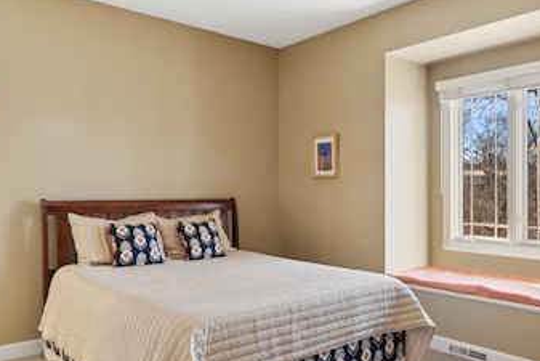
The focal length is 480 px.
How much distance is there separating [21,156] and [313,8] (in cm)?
245

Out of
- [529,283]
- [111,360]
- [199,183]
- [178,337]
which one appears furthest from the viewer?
[199,183]

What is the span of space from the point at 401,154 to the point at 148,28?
2389mm

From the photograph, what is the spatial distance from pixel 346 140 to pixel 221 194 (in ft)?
4.35

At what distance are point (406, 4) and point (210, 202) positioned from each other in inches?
93.8

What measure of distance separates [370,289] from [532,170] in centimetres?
180

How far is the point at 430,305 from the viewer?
11.6ft

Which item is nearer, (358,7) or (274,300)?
(274,300)

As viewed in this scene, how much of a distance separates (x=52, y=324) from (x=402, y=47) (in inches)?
128

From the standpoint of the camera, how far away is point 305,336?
243 centimetres

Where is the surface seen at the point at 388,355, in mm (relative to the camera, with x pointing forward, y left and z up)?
(2808, -724, -1064)

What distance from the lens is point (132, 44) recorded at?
14.0 ft

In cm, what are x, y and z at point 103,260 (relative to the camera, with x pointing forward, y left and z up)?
(367, 117, -59)

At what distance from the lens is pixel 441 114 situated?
412 centimetres

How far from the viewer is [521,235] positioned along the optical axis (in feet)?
11.6

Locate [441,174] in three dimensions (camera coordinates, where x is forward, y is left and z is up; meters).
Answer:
(4.10, -1.52, 0.06)

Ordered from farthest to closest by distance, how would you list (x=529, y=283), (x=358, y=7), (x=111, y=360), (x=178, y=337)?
1. (x=358, y=7)
2. (x=529, y=283)
3. (x=111, y=360)
4. (x=178, y=337)

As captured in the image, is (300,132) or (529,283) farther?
(300,132)

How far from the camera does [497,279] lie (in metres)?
3.44

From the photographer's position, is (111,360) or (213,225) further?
(213,225)

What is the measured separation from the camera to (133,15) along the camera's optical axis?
4.31 m

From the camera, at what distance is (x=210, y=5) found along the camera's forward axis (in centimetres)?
405

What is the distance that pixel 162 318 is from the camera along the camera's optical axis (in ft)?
7.45
